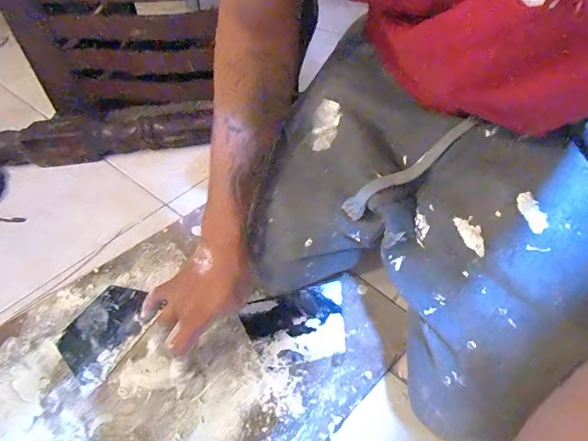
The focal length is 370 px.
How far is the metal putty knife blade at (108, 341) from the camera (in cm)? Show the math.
Edges: (145, 291), (73, 375)
Actual size ≈ 14.1 cm
Apparent size = sqrt((145 - 73)^2 + (375 - 291)^2) = 111 px
Depth = focal length * actual size / apparent size = 370 * 14.1 / 111 = 47.0 cm
